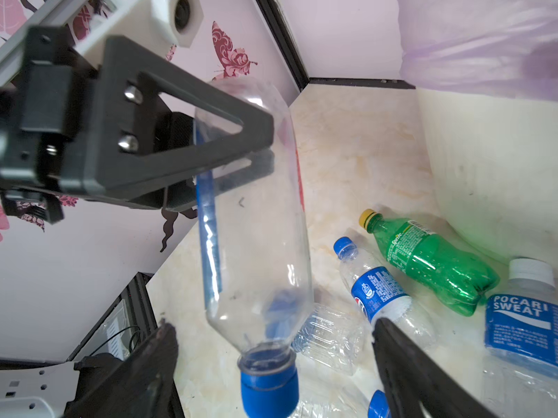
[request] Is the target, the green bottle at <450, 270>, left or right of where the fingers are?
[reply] right
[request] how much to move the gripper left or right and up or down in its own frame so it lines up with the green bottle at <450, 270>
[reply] right 19.1 cm, then down 9.1 cm
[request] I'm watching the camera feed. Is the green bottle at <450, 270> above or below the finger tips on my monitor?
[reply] above
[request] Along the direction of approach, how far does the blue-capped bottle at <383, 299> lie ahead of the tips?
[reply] approximately 12.6 cm
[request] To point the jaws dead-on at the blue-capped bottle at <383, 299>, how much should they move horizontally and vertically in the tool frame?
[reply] right 12.5 cm, then down 12.8 cm
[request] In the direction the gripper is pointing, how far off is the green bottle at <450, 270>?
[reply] approximately 12.9 cm
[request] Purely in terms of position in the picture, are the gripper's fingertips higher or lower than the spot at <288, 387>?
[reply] higher
